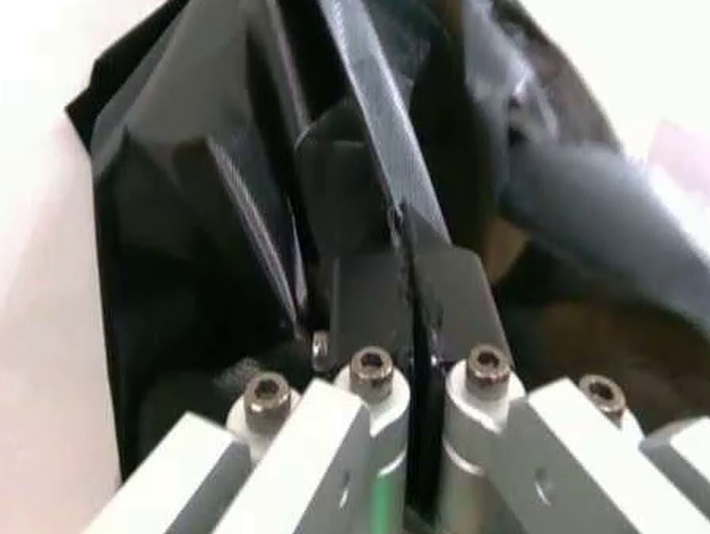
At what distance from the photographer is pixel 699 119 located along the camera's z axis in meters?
0.698

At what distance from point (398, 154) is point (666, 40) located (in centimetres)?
59.8

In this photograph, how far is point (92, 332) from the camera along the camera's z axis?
0.334 meters

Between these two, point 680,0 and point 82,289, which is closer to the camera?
point 82,289

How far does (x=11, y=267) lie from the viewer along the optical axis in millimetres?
294

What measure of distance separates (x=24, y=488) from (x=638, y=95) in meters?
0.665

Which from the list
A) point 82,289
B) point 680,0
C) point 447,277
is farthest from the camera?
point 680,0

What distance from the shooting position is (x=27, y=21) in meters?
0.256

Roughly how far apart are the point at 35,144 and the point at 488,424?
284mm

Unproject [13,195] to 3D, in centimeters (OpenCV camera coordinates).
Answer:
(-18.9, -3.0, 28.1)

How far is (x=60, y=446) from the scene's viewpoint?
35.2cm

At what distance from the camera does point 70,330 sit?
32.6 cm

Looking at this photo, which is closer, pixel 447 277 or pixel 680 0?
pixel 447 277

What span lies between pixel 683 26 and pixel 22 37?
2.202 feet

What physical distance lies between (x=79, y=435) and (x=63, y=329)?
0.066 meters

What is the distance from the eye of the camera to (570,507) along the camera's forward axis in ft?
0.235

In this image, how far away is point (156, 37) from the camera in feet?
0.921

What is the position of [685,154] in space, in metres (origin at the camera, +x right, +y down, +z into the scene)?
(0.399, -0.102, 0.609)

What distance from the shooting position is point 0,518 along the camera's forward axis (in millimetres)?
347

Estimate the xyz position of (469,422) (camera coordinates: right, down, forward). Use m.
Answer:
(0.020, 0.020, 0.088)

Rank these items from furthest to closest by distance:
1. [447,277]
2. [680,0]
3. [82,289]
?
[680,0] → [82,289] → [447,277]

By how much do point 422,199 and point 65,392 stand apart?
300mm
